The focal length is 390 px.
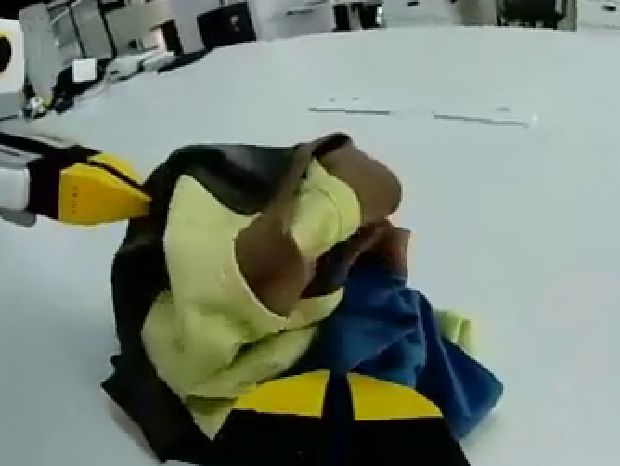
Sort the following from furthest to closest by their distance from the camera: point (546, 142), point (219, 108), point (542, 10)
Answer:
point (542, 10) > point (219, 108) > point (546, 142)

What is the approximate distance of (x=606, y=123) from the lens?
324 millimetres

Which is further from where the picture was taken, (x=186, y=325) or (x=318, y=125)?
(x=318, y=125)

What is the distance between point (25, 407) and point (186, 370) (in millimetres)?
175

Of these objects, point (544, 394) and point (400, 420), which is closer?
point (400, 420)

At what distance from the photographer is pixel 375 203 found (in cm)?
13.8

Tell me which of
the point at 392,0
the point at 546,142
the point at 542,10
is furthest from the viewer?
the point at 542,10

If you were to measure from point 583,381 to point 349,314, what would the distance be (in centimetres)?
12.4

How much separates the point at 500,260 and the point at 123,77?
1.544m

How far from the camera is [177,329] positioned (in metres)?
0.131

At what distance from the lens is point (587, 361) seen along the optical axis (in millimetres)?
154

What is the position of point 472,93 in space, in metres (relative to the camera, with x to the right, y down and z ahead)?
(0.209, -0.175, 0.450)

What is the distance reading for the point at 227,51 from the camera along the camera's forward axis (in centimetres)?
119.6

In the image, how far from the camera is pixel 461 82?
0.491 m

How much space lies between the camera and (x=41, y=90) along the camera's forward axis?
4672 millimetres

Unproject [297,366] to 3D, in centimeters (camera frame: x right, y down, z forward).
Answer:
(-0.4, 4.7, 13.1)

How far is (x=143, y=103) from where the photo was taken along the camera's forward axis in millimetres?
824

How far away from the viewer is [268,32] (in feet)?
8.907

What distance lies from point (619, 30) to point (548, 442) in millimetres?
2258

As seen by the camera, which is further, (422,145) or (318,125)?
(318,125)

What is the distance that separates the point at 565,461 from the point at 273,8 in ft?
10.498

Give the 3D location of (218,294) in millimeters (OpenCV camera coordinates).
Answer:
(-30, 20, 126)

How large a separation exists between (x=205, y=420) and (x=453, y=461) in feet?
0.326
